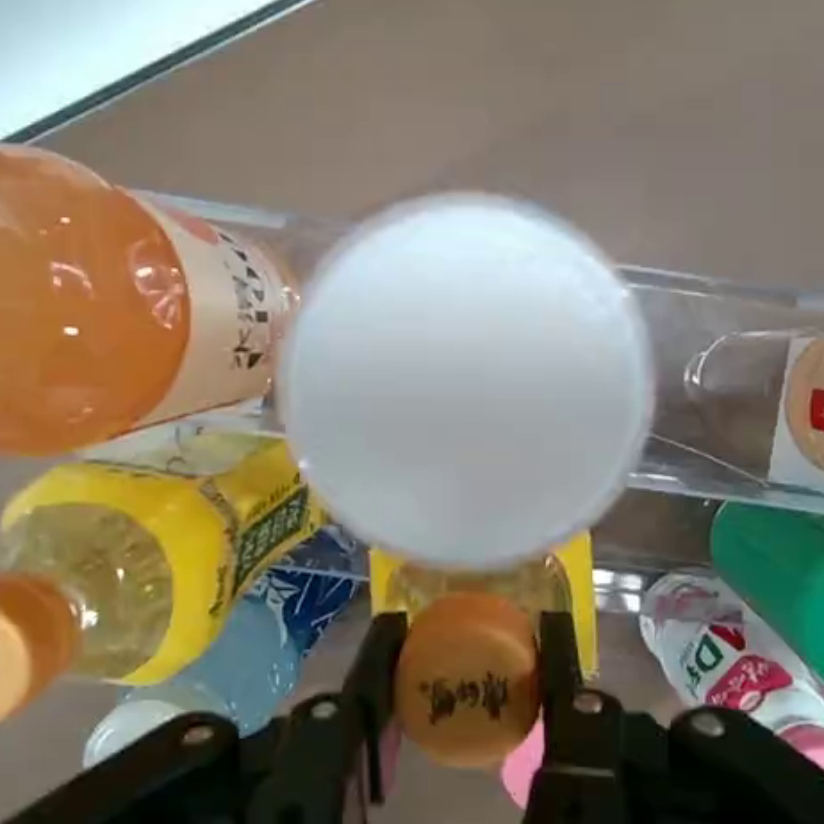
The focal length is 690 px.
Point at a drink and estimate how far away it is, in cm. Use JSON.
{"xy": [107, 314], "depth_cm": 13.3}
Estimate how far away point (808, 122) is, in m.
0.451
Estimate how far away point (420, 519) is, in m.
0.070
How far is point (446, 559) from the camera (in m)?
0.072
